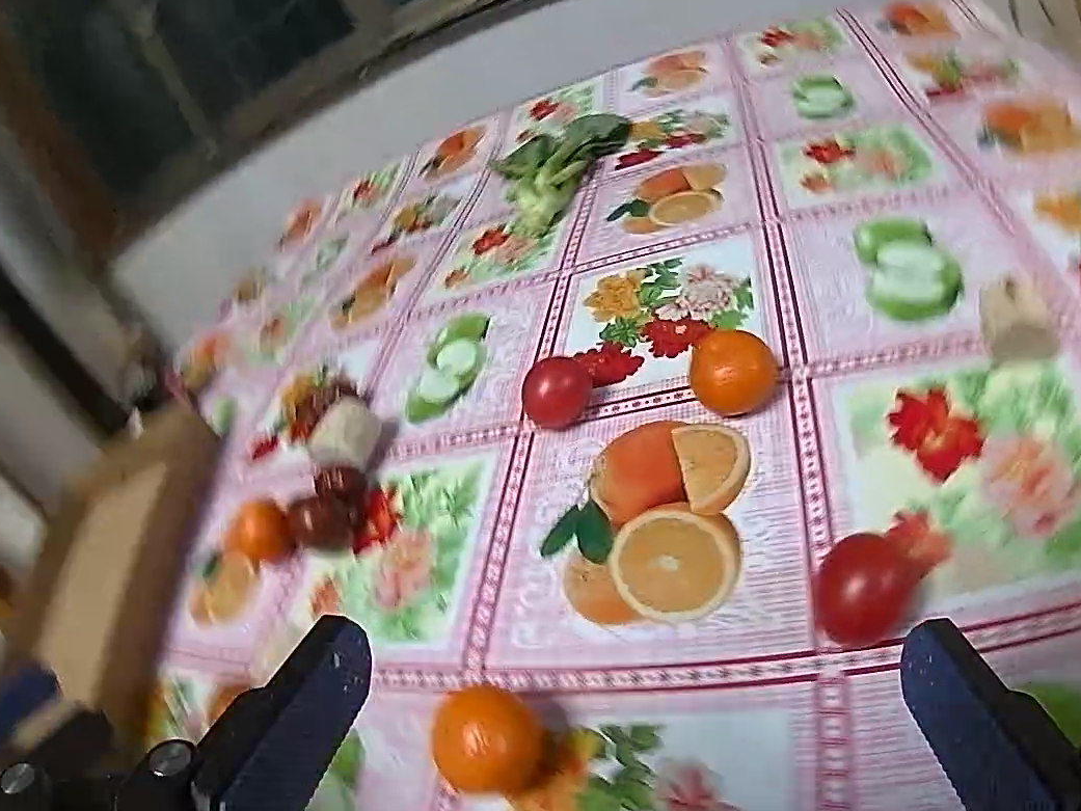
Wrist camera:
Suppose someone insists the tomato at <555, 385> is not closer to the camera than the small orange fruit at <486, 732>. Are they wrong or right? Answer in JSON.

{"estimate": "right"}

If depth is the z coordinate along the optical axis, pointing away from the lens, is the depth of the small orange fruit at <486, 732> higher than that of the tomato at <555, 385>? Answer in JSON.

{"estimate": "no"}

